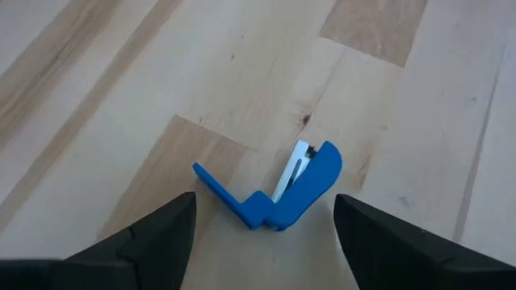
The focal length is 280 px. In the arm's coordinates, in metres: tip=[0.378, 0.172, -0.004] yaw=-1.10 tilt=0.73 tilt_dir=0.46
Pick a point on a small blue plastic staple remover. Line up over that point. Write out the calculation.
Small blue plastic staple remover: at (278, 192)
Going straight down, the gripper lands at: (266, 204)
Offset right in the image ≈ 0.004 m
Offset up in the image ≈ 0.004 m
Image right, in the arm's axes = (cos(yaw), sin(yaw)) = (cos(-1.10), sin(-1.10)) = (0.454, -0.891)
Image up, in the arm's axes = (-sin(yaw), cos(yaw)) = (0.891, 0.454)
Move = offset right · image right + offset up · image up = 0.004 · (0.454, -0.891) + 0.004 · (0.891, 0.454) = (0.005, -0.002) m
Goal = tip + move = (0.378, 0.172) + (0.005, -0.002) = (0.383, 0.170) m
Length of the move = √(0.005² + (-0.002)²) = 0.005 m
Lined up before moving (within 0.02 m)? 0.005 < 0.02, so yes
